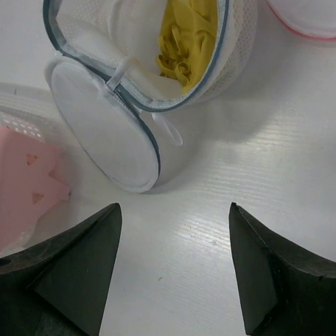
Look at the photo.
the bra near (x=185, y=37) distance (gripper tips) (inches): 8.4
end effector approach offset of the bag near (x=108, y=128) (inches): 5.4
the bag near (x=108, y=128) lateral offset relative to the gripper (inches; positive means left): 2.8
